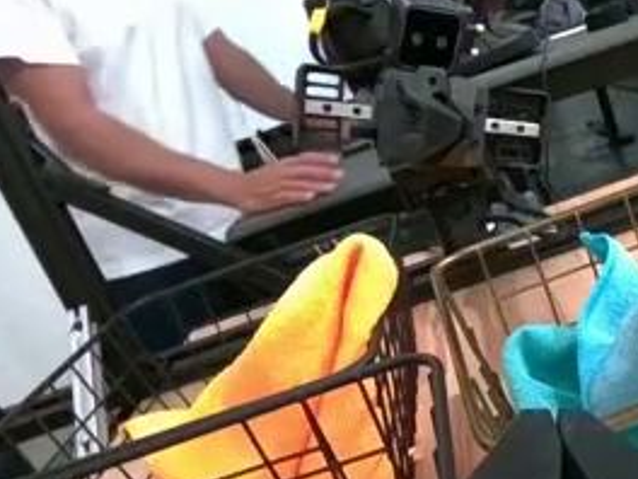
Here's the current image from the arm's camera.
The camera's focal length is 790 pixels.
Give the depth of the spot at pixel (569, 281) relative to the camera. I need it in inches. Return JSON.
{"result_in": 25.2}
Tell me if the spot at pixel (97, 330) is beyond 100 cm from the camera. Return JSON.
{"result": false}
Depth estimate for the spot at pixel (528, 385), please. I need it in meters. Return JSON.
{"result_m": 0.358}
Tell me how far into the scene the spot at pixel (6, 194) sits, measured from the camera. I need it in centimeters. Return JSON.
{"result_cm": 79.1}
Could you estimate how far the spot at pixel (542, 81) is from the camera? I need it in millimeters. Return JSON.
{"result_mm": 1056}
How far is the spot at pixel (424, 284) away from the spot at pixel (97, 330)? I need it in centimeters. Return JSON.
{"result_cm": 31.1}
